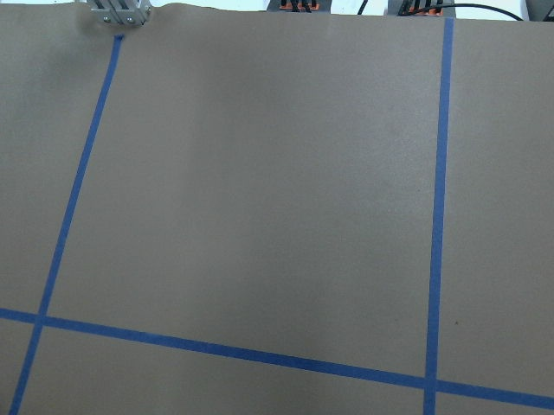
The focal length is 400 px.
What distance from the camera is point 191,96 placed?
1.557 ft

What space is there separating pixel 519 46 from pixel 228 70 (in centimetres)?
33.1

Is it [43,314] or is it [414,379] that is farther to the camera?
[43,314]

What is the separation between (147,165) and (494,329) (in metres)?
0.394

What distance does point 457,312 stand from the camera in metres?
0.375

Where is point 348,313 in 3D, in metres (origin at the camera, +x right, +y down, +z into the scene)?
(0.069, 0.104, 0.386)

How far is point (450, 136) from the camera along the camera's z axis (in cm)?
42.4

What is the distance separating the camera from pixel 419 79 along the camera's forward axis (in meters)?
0.447

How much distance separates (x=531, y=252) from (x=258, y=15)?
40.5cm

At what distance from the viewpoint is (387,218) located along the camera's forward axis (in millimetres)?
408

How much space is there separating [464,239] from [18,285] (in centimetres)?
47.0

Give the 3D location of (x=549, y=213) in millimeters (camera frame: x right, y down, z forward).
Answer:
(267, 8, 390)

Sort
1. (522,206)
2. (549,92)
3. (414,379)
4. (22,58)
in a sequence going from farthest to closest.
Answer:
1. (22,58)
2. (549,92)
3. (522,206)
4. (414,379)

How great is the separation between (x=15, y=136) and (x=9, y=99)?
55 mm

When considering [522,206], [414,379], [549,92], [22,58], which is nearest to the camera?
[414,379]

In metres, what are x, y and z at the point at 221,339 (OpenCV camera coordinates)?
(-0.055, 0.131, 0.393)

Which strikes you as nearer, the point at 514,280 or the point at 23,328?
the point at 514,280

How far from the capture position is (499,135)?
41.8 centimetres

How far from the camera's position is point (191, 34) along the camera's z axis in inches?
19.66

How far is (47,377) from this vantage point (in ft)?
1.317

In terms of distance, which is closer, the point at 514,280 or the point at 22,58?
the point at 514,280

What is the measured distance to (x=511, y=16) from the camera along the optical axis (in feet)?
1.728

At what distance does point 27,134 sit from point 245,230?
0.302 meters
